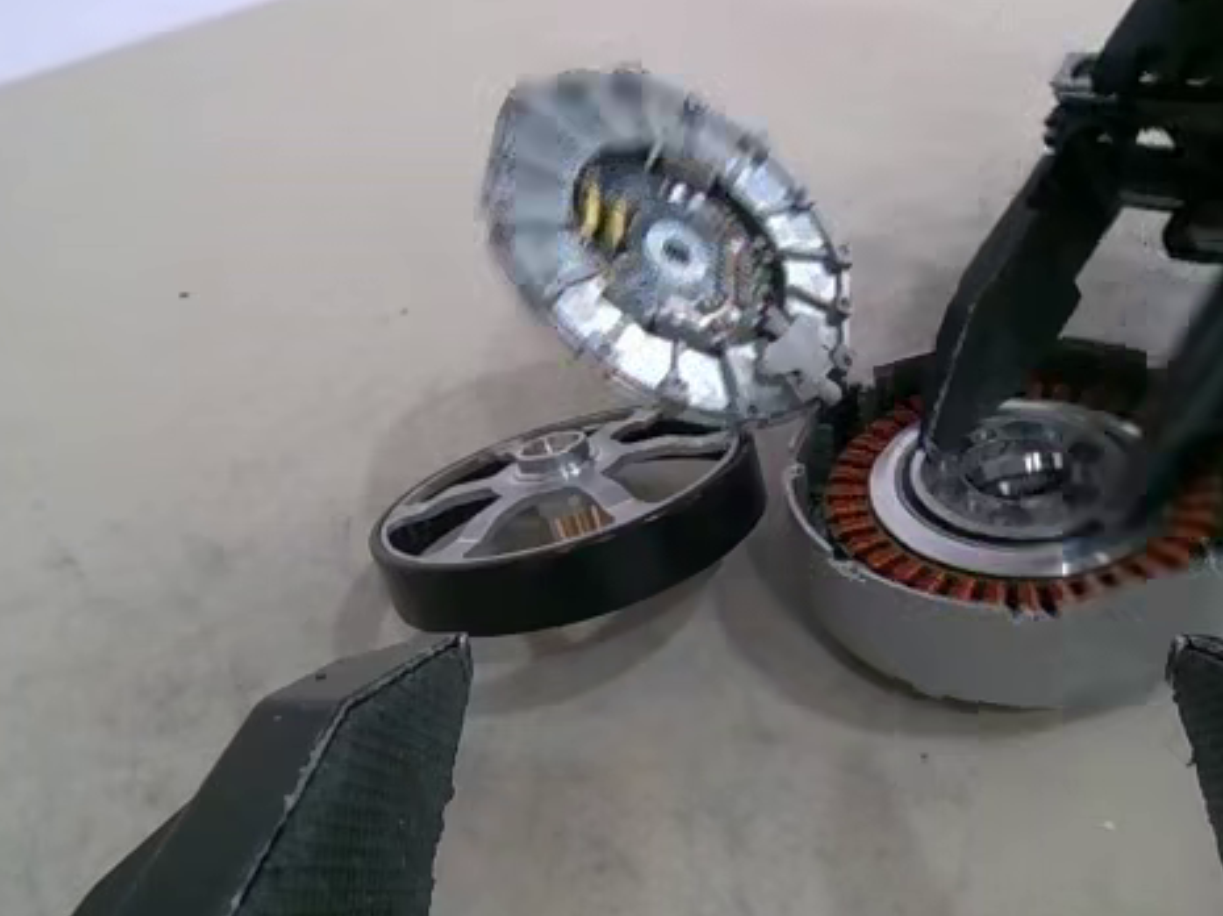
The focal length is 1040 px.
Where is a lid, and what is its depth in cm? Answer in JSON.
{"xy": [653, 230], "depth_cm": 22.0}
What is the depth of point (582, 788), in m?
0.187
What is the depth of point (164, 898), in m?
0.060
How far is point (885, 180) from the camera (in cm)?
35.8
